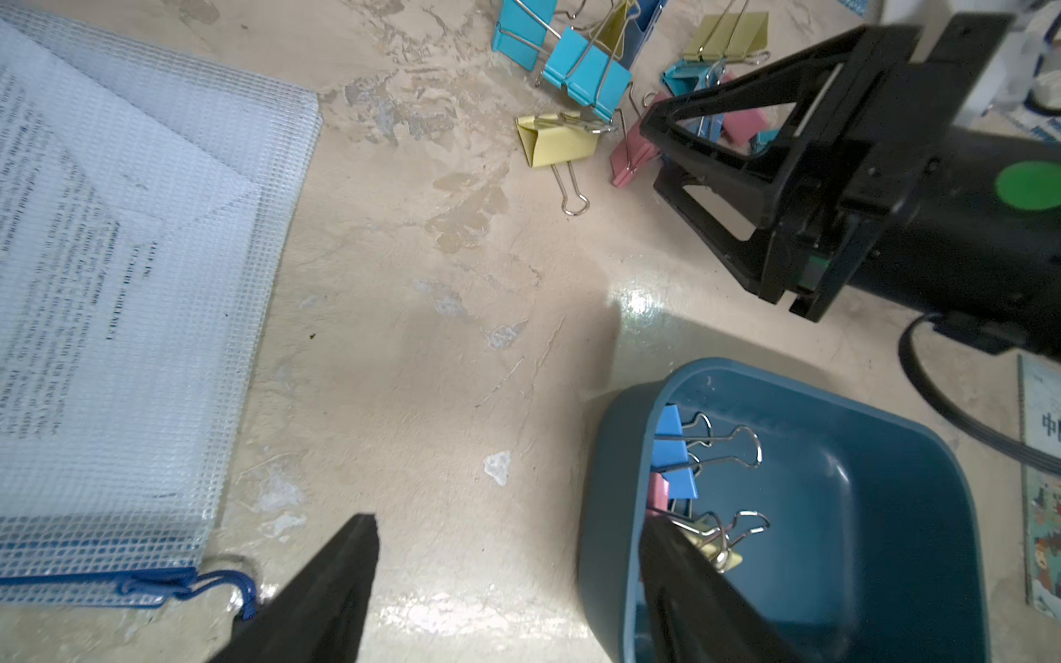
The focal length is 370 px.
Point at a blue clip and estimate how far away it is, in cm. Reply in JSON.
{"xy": [598, 79], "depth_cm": 22.2}
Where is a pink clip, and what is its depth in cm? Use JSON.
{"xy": [620, 169], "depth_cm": 25.8}
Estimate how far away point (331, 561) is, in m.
0.076
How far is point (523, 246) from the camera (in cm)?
23.6
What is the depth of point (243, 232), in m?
0.187
